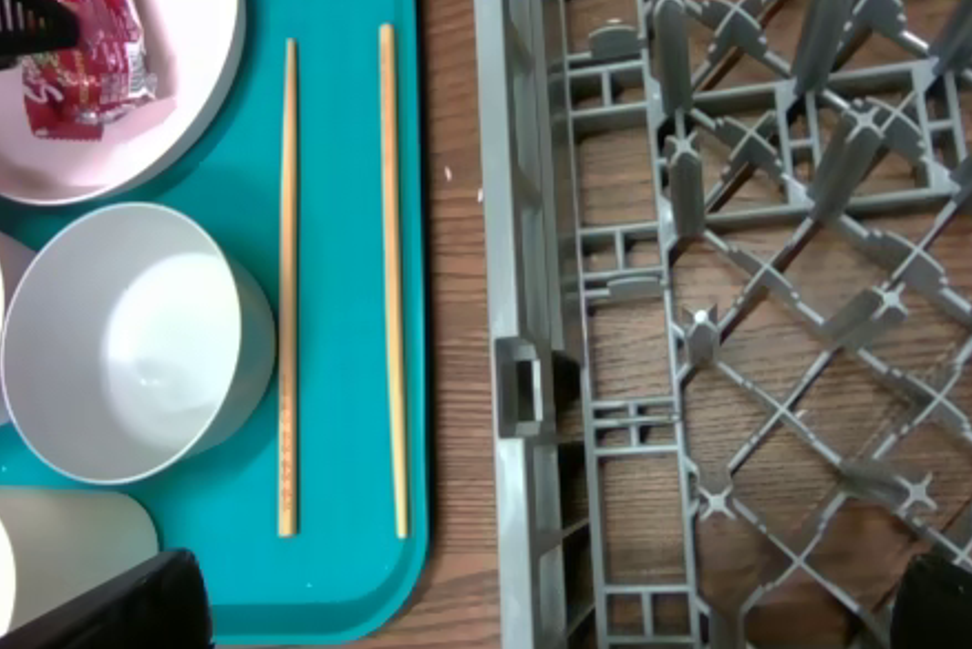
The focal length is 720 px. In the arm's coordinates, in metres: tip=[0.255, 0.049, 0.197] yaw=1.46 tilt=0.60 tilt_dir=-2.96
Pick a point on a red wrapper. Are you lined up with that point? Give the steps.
Red wrapper: pixel (89, 83)
Going straight down, the gripper lands at: (645, 483)
Offset right in the image ≈ -0.262 m
Offset up in the image ≈ 0.186 m
Image right, in the arm's axes = (cos(yaw), sin(yaw)) = (cos(1.46), sin(1.46)) = (0.111, 0.994)
Image up, in the arm's axes = (-sin(yaw), cos(yaw)) = (-0.994, 0.111)
Move = offset right × image right + offset up × image up = -0.262 × (0.111, 0.994) + 0.186 × (-0.994, 0.111) = (-0.214, -0.240) m
New position = tip + move = (0.255, 0.049) + (-0.214, -0.240) = (0.041, -0.191) m
Distance to move = √((-0.214)² + (-0.240)²) = 0.322 m
Lined up (within 0.02 m)? 0.322 ≥ 0.02, so no
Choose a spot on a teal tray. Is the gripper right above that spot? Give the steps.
Teal tray: pixel (311, 588)
Going straight down, the gripper lands at: (645, 483)
Offset right in the image ≈ -0.149 m
Offset up in the image ≈ -0.049 m
Image right, in the arm's axes = (cos(yaw), sin(yaw)) = (cos(1.46), sin(1.46)) = (0.111, 0.994)
Image up, in the arm's axes = (-sin(yaw), cos(yaw)) = (-0.994, 0.111)
Move = offset right × image right + offset up × image up = -0.149 × (0.111, 0.994) + (-0.049) × (-0.994, 0.111) = (0.032, -0.154) m
New position = tip + move = (0.255, 0.049) + (0.032, -0.154) = (0.287, -0.105) m
Distance to move = √(0.032² + (-0.154)²) = 0.157 m
Lined up (within 0.02 m)? 0.157 ≥ 0.02, so no
